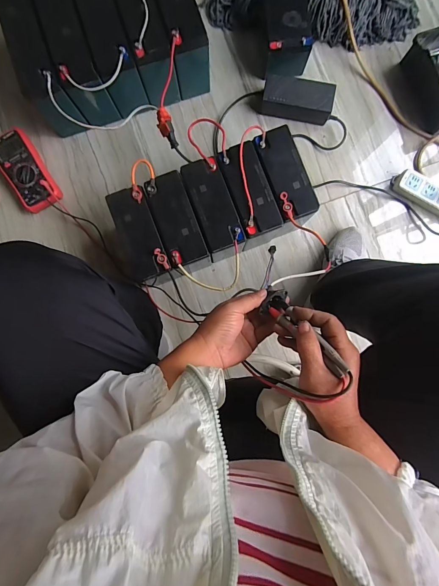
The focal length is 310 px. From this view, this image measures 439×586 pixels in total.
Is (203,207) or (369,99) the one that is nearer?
(203,207)

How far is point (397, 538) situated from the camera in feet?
0.654

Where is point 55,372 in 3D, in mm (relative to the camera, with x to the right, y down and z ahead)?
(-170, 82, 328)

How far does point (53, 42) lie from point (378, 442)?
874mm

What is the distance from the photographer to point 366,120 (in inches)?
30.67

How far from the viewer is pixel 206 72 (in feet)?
2.345

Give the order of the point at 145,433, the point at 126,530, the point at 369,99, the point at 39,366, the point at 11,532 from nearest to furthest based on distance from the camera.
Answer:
the point at 126,530
the point at 11,532
the point at 145,433
the point at 39,366
the point at 369,99

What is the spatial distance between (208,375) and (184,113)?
71.3cm

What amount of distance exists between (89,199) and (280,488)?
2.473 ft

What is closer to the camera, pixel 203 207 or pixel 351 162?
pixel 203 207

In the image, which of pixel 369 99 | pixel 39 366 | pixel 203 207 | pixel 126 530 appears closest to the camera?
pixel 126 530

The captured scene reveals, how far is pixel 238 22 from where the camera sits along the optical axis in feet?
2.515

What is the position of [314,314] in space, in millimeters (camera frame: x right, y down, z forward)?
(113, 25, 374)

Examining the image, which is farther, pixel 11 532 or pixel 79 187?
pixel 79 187

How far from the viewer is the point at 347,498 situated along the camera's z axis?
233mm

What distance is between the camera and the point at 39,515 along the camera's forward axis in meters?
0.199

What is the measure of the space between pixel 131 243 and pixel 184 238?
0.106 m

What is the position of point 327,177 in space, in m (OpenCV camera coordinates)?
(0.268, -0.288, 0.773)

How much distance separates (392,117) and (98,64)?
70.2 cm

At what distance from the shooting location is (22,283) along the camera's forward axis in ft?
1.035

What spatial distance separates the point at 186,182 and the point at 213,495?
1.728 feet

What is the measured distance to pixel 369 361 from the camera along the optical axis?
41.7 centimetres

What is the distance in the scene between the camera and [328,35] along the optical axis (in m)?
0.763
